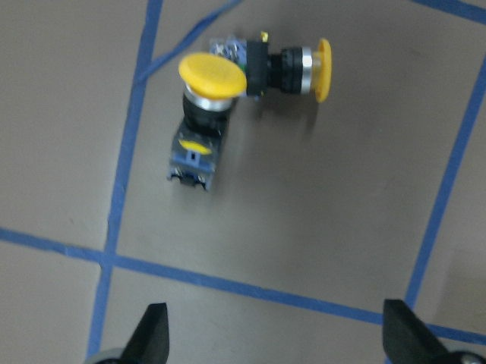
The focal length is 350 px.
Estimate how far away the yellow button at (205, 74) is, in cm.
21.2
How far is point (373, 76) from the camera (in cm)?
24.8
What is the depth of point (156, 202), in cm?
26.2
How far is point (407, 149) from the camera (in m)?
0.26
